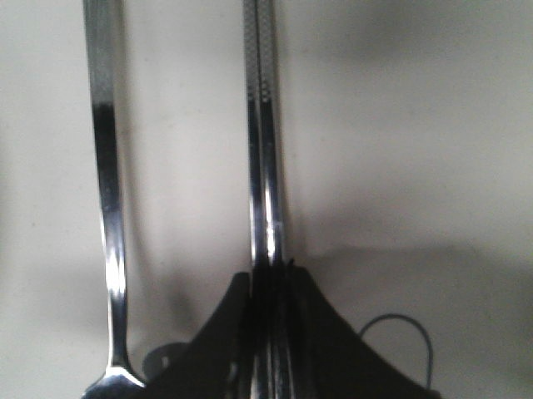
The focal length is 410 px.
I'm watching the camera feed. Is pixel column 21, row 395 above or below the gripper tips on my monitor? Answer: below
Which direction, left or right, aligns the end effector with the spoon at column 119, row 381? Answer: left
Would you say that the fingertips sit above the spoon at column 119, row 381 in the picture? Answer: yes
